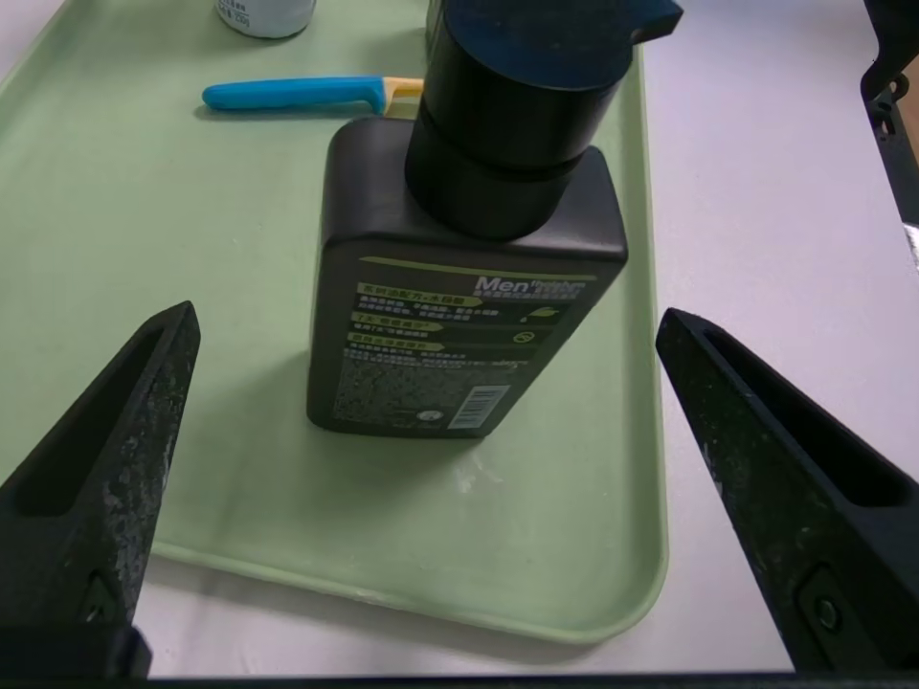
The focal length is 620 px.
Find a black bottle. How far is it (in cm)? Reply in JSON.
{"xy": [475, 237], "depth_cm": 11.9}
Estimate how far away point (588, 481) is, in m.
0.209
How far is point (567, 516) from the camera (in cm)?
20.2
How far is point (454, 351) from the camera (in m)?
0.152
